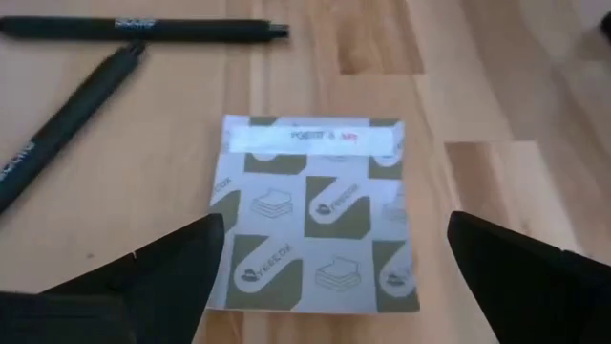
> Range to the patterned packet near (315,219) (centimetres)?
11.6
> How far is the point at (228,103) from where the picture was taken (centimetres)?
14.2
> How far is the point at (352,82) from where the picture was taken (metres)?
0.150
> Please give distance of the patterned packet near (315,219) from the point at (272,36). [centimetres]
9.8
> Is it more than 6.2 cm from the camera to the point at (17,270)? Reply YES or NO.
YES.
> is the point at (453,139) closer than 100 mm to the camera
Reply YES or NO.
NO.
